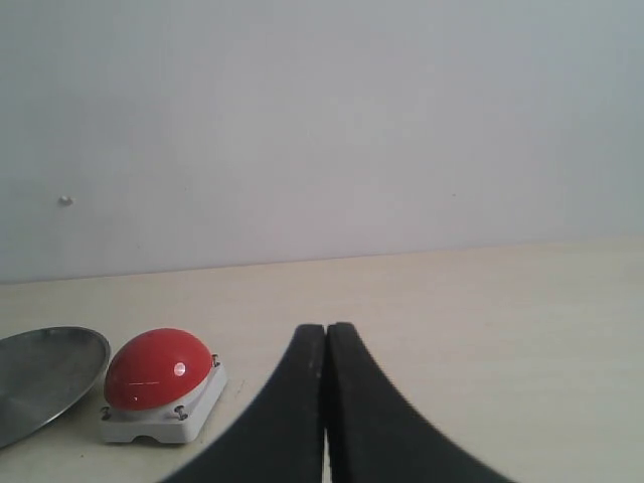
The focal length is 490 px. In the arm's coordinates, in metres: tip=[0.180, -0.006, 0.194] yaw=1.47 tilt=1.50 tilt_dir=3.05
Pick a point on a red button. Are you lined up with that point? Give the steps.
Red button: at (162, 364)
Going straight down, the gripper lands: below the picture
Offset right in the picture ≈ -0.152 m
Offset up in the picture ≈ 0.231 m
Picture right, in the arm's axes = (cos(yaw), sin(yaw)) = (cos(1.47), sin(1.47)) = (0.101, 0.995)
Picture up, in the arm's axes = (-sin(yaw), cos(yaw)) = (-0.995, 0.101)
Move = offset right × picture right + offset up × picture up = -0.152 × (0.101, 0.995) + 0.231 × (-0.995, 0.101) = (-0.245, -0.128) m
New position = tip + move = (0.180, -0.006) + (-0.245, -0.128) = (-0.065, -0.134) m
Length of the move = √((-0.245)² + (-0.128)²) = 0.276 m
Lined up (within 0.02 m)? 0.276 ≥ 0.02, so no
